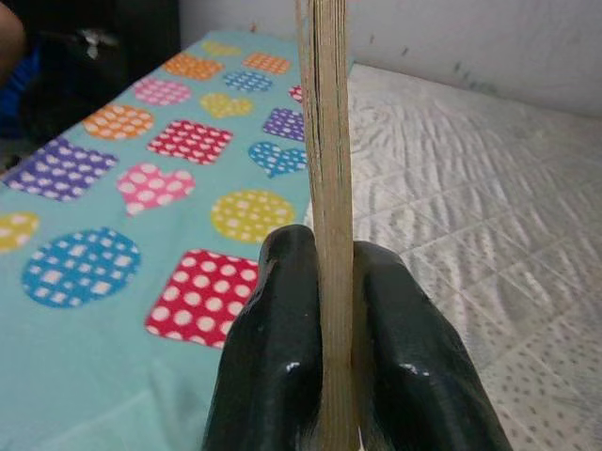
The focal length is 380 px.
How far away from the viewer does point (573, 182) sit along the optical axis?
0.899 meters

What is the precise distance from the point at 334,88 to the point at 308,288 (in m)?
0.040

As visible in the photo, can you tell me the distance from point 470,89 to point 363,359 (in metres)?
1.481

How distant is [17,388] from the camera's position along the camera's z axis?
0.370 metres

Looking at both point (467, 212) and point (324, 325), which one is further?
point (467, 212)

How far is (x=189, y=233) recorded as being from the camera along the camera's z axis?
56.8 cm

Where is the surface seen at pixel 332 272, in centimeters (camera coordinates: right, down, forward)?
(0.6, 0.9, 7.5)

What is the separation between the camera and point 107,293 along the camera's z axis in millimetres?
466

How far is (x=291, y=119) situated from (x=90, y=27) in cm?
65.3

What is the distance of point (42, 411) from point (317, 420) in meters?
0.407

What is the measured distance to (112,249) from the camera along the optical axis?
1.717 ft

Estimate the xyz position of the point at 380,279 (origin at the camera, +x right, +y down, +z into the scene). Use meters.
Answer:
(0.014, 0.010, 0.070)

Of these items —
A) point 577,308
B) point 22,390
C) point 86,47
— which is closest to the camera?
point 22,390

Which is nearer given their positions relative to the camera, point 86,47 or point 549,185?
point 549,185

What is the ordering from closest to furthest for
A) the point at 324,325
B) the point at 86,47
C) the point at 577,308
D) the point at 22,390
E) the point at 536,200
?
the point at 324,325 < the point at 22,390 < the point at 577,308 < the point at 536,200 < the point at 86,47

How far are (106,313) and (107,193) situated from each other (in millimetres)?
243

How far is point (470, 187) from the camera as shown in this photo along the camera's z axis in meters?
0.800

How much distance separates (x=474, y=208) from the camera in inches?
29.21

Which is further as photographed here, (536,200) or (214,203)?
(536,200)

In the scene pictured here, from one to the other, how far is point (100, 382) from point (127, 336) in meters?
0.055

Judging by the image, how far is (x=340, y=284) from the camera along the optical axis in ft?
0.246

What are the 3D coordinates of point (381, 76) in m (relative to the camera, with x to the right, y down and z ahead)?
(0.261, -0.494, 1.264)

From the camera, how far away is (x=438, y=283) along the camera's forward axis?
1.867ft
